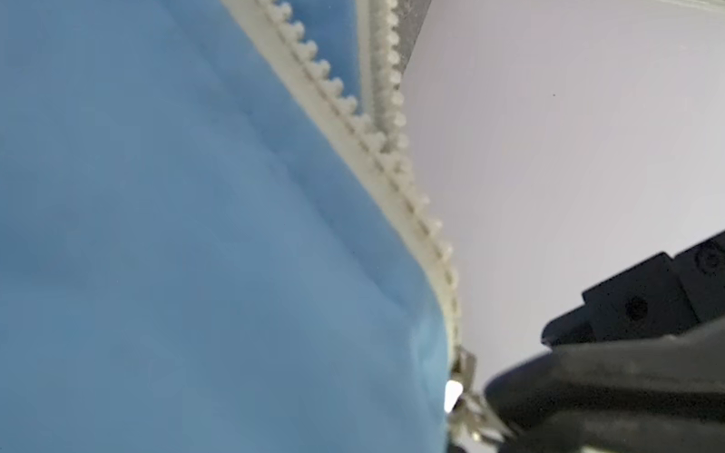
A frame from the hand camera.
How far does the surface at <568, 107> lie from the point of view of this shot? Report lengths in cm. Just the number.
77.0
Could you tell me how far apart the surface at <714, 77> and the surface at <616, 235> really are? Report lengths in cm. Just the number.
22.3
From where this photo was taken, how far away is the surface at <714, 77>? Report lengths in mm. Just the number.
723
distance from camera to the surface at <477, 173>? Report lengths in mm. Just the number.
790
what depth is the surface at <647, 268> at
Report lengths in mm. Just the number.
162
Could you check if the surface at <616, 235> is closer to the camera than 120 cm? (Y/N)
Y
